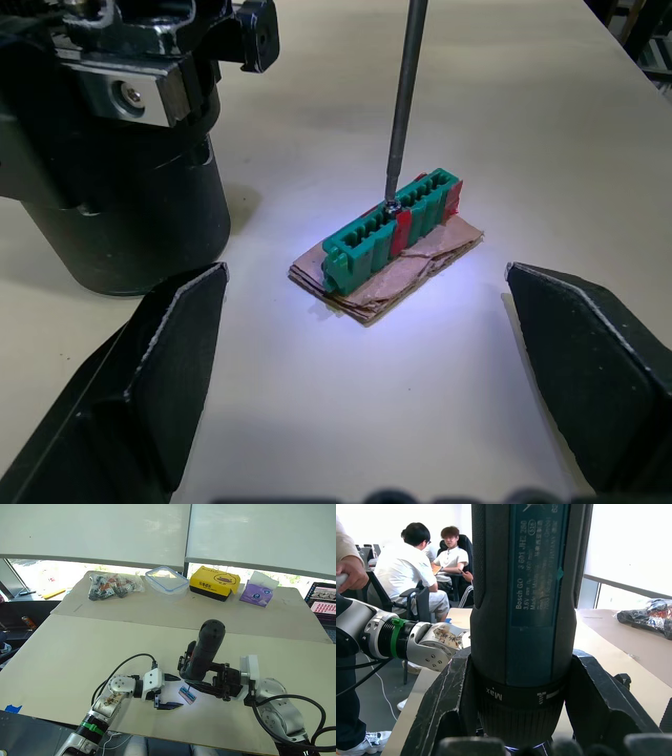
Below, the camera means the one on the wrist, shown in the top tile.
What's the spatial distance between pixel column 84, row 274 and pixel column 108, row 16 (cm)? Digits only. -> 6.2
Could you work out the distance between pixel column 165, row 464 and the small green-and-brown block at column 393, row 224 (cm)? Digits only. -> 6.8
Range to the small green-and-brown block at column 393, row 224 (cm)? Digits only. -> 10.1
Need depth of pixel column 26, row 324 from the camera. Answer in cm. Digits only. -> 10.1
